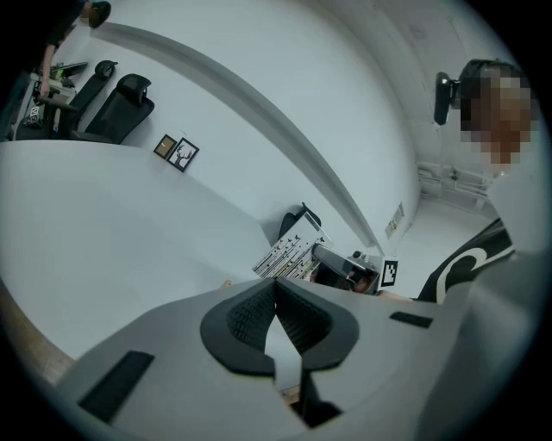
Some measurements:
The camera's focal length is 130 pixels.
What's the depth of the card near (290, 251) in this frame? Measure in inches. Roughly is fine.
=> 9 inches.
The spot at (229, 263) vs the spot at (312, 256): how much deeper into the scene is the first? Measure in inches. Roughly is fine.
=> 6 inches.
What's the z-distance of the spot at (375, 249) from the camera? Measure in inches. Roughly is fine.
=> 70 inches.
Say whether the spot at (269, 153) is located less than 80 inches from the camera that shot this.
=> Yes.
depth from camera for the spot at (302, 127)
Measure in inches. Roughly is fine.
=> 30 inches.
